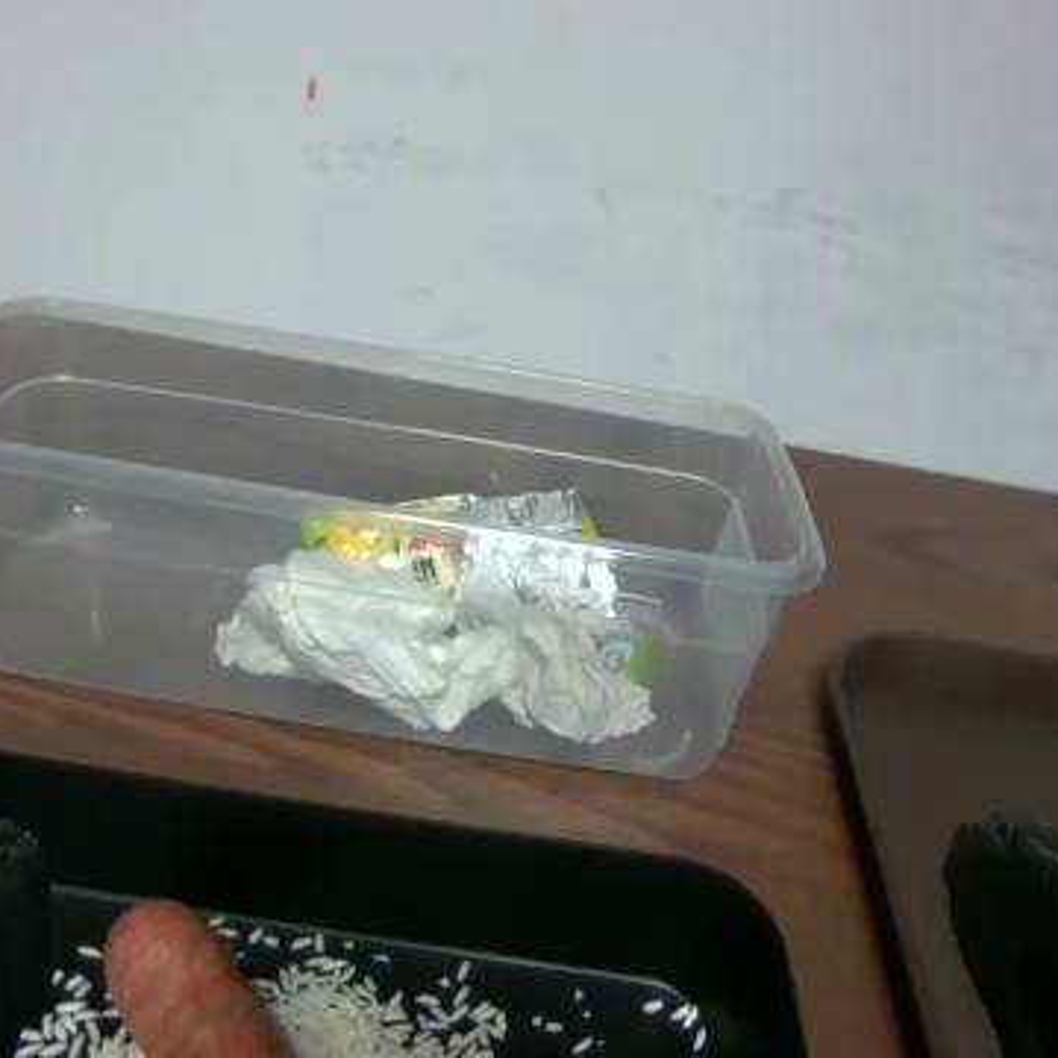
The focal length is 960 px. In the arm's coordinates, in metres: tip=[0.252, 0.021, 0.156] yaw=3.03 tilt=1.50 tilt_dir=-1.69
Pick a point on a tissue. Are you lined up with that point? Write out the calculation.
Tissue: at (404, 648)
Going straight down, the gripper lands: below the image
Error right in the image ~ -0.011 m
Error up in the image ~ 0.187 m
Image right, in the arm's axes = (cos(yaw), sin(yaw)) = (cos(3.03), sin(3.03)) = (-0.994, 0.111)
Image up, in the arm's axes = (-sin(yaw), cos(yaw)) = (-0.111, -0.994)
Move = error right * image right + error up * image up = -0.011 * (-0.994, 0.111) + 0.187 * (-0.111, -0.994) = (-0.010, -0.187) m
Target = tip + move = (0.252, 0.021) + (-0.010, -0.187) = (0.242, -0.166) m
Length of the move = sqrt((-0.010)**2 + (-0.187)**2) = 0.187 m
Lined up (within 0.02 m)? 0.187 >= 0.02, so no
